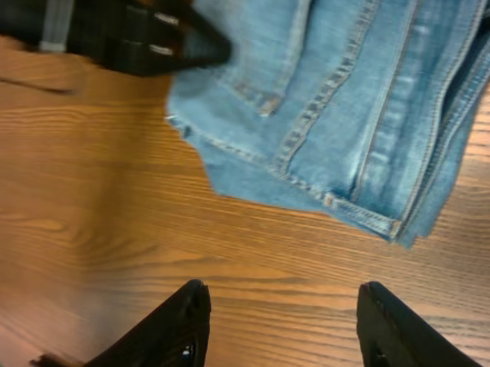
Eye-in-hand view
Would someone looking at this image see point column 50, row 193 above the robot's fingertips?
yes
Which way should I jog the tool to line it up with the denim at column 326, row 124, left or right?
right
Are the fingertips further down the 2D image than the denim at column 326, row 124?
yes
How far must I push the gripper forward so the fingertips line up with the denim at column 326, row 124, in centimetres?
20.6
